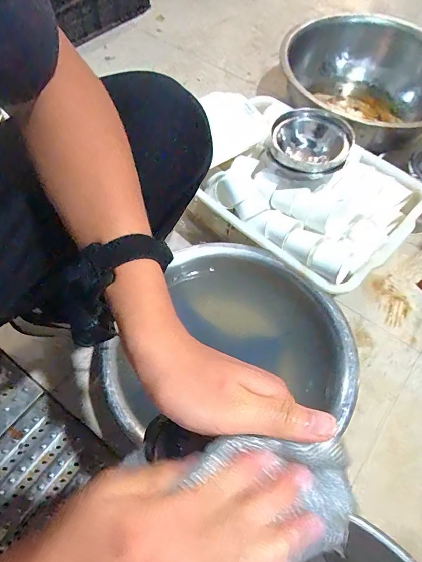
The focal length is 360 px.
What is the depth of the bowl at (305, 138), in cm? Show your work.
Endpoints: (267, 142), (354, 142)
Real size: about 18.8 cm
Size in pixels = 354 - 267 = 87 px
Depth = focal length * real size / size in pixels = 360 * 18.8 / 87 = 77.8 cm
